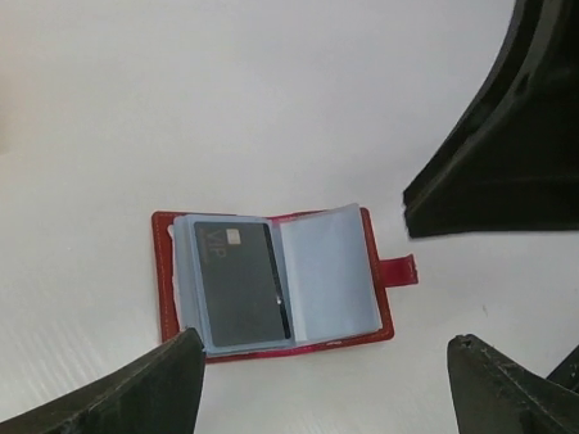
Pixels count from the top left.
Q: For the black VIP credit card at <236, 254>, what's the left/right correction for the gripper (inches)? Roughly is fine. Just the number. Use signs: + is left.
A: 3
Q: What's the depth of the red cover at <397, 271> in this frame (inches)? Roughly is fine. Just the number.
A: 14
Q: Is the tool tip left of the red cover at <397, 271>? (Y/N)
A: Y
Q: Approach-axis distance from fingertips to the black VIP credit card at <236, 254>, please. (in inches) Roughly is fine. Just the number.
A: 6
